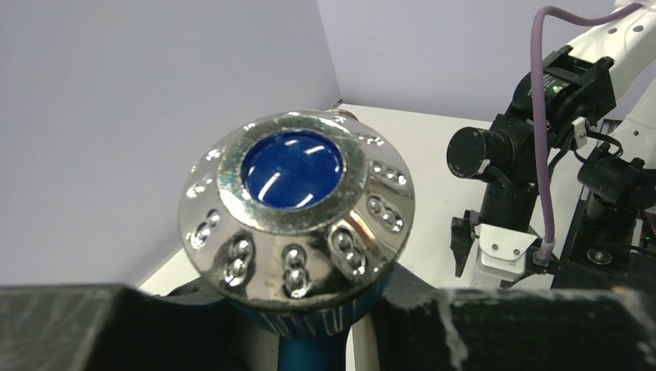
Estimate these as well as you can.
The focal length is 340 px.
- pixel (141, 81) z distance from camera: 66.2 centimetres
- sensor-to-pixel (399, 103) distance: 103.9 centimetres
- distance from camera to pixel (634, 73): 33.0 centimetres
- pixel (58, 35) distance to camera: 54.5 centimetres
